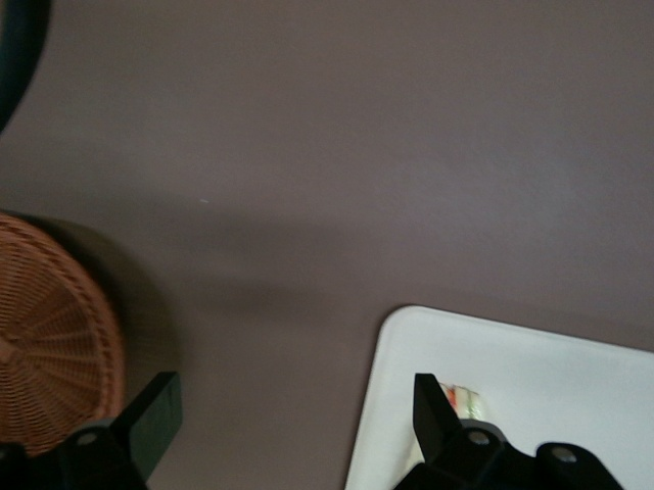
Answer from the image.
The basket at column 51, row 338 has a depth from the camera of 0.39 meters.
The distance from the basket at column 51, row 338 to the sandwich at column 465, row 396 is 0.41 meters.
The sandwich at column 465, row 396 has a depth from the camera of 0.39 meters.
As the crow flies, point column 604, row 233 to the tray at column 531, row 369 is 0.15 meters.
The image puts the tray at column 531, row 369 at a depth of 0.39 meters.
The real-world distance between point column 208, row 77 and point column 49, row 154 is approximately 0.18 meters.
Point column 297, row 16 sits 0.36 meters from the camera.
